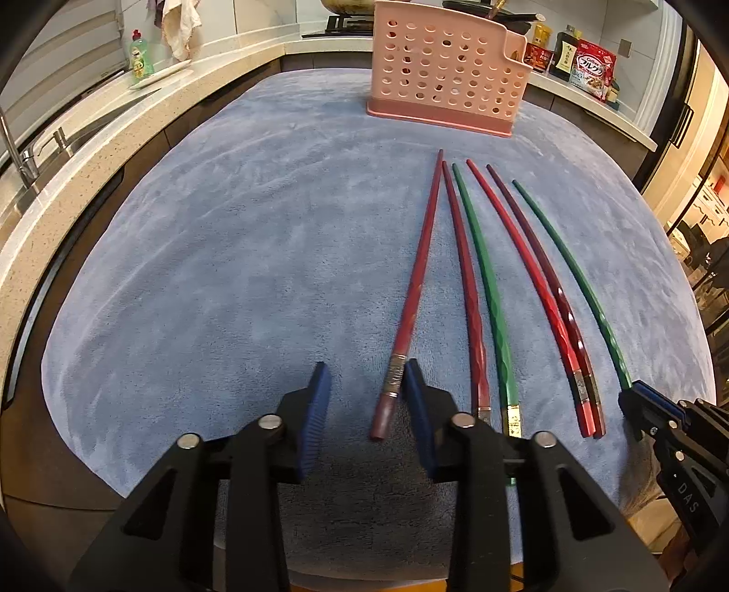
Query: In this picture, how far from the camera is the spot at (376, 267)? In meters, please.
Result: about 0.155 m
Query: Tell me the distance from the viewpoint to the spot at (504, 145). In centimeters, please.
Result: about 26.4 cm
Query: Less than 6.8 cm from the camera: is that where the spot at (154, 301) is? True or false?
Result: false
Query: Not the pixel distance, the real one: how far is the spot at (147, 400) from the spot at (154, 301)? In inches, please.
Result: about 2.4 in
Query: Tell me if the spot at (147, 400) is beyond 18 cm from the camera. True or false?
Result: false
